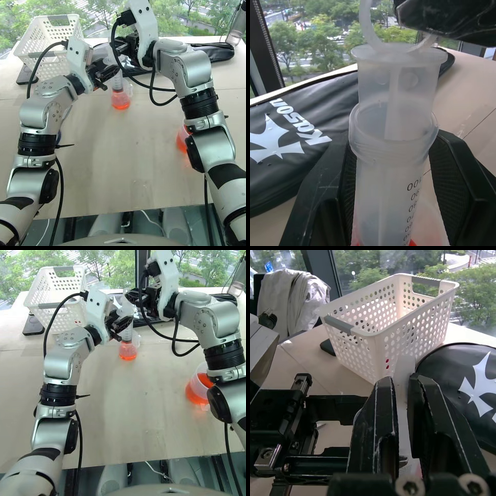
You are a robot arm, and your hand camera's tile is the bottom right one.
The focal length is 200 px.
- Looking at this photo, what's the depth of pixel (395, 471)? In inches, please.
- 2.4 in
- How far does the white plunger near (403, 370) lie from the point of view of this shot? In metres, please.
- 0.090 m
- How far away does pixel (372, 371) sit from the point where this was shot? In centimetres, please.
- 32.5 cm
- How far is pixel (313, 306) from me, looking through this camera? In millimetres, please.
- 776 mm
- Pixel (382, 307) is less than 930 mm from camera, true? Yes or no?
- yes
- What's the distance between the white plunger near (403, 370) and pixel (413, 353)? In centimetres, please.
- 22.8 cm
